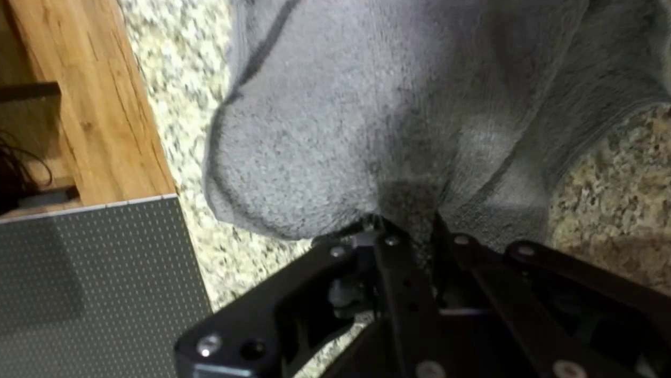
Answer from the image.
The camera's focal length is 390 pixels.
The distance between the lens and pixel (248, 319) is 9 cm.
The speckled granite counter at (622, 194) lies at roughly 32 cm from the camera.
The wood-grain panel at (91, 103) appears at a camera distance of 115 cm.
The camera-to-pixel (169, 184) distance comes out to 122 cm.
